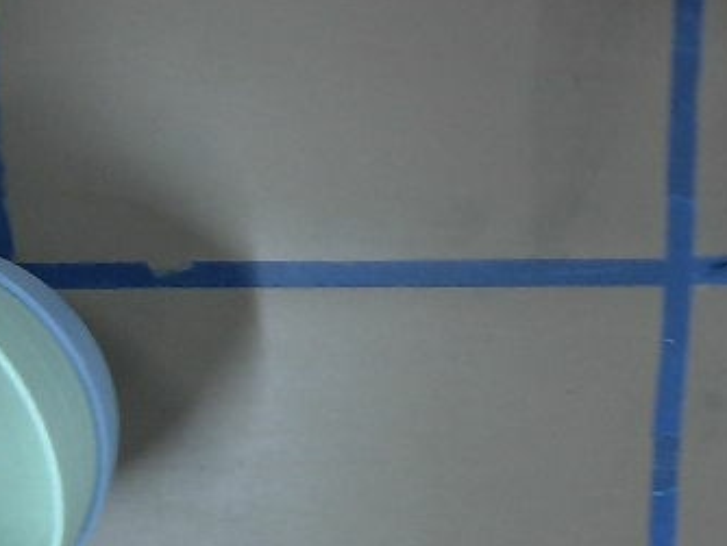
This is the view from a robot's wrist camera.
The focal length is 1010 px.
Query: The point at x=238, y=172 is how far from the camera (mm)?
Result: 360 mm.
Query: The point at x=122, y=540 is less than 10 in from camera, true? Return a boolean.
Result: False
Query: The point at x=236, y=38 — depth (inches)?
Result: 13.8 in.
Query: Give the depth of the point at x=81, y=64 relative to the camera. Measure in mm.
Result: 359 mm.
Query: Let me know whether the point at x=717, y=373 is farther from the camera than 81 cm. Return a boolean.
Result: False
